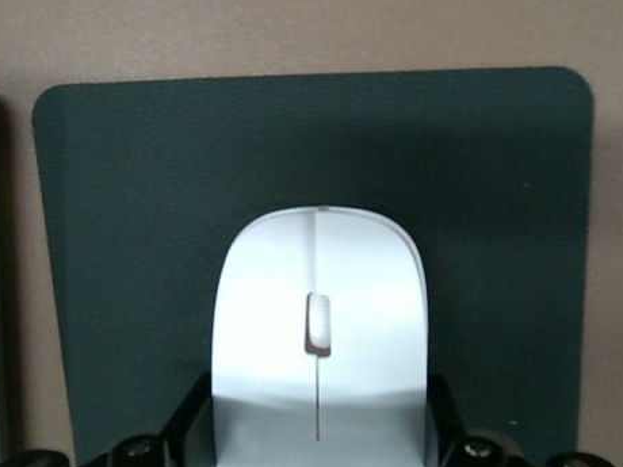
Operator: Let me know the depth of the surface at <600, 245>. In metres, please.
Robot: I'd estimate 0.146 meters.
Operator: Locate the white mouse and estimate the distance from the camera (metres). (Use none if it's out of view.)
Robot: <320, 337>, 0.137 meters
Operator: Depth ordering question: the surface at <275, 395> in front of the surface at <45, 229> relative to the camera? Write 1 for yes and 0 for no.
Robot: 1
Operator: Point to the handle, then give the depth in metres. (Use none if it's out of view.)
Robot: none
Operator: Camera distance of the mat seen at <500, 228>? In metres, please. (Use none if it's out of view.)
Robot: The camera is 0.149 meters from the mat seen at <500, 228>.
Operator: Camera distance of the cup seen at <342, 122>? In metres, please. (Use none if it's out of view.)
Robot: none
